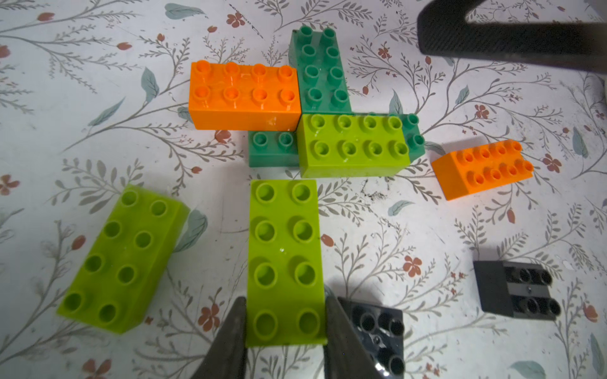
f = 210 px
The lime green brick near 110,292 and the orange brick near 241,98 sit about 0.12 metres from each other.
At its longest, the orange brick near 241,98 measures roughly 0.06 metres.
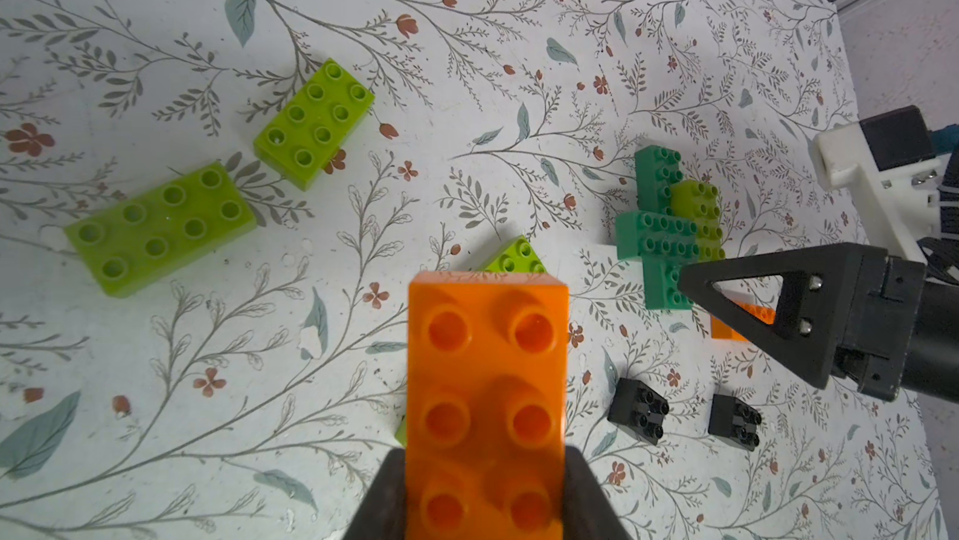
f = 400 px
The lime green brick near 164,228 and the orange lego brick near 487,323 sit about 0.18 metres from each other.
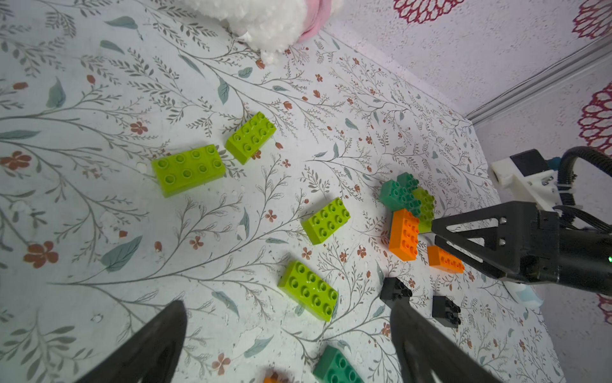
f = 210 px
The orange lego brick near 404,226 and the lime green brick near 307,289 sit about 0.18 metres from each other.
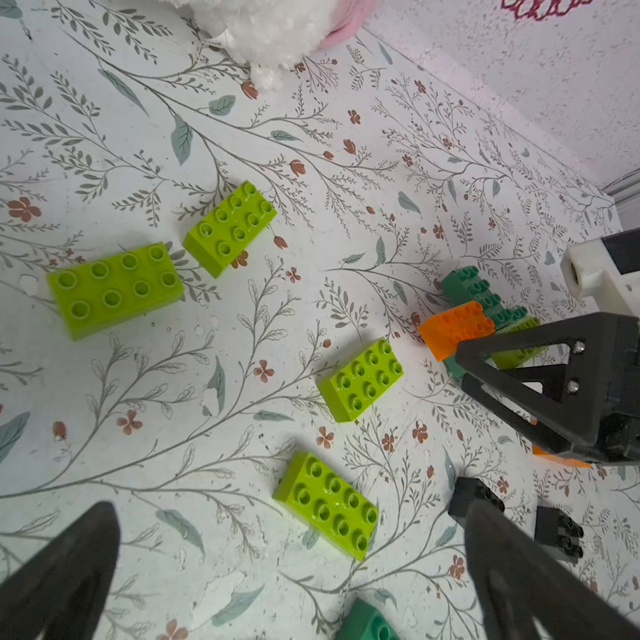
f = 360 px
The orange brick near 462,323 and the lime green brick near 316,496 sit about 0.18 metres from each other.
